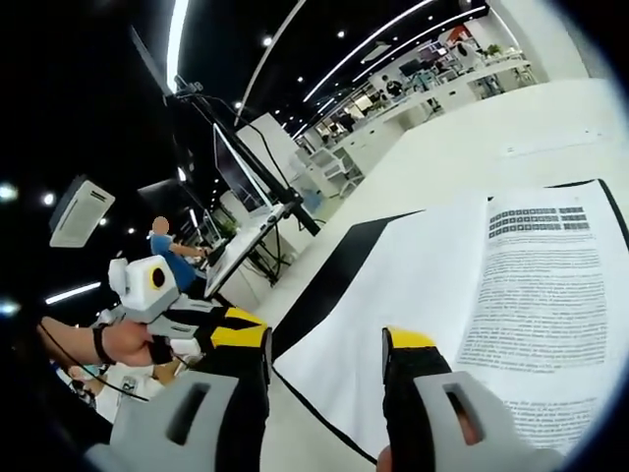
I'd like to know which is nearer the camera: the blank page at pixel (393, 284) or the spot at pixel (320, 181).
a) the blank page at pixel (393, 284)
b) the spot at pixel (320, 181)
a
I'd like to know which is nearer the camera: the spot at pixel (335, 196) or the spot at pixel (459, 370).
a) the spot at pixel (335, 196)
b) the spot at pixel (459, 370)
b
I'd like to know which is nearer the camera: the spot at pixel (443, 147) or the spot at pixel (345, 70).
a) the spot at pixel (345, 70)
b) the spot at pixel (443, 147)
b
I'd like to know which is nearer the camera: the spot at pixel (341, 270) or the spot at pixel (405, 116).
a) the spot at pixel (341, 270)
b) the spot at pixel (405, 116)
a
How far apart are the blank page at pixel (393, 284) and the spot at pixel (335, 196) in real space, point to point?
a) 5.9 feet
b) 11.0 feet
b
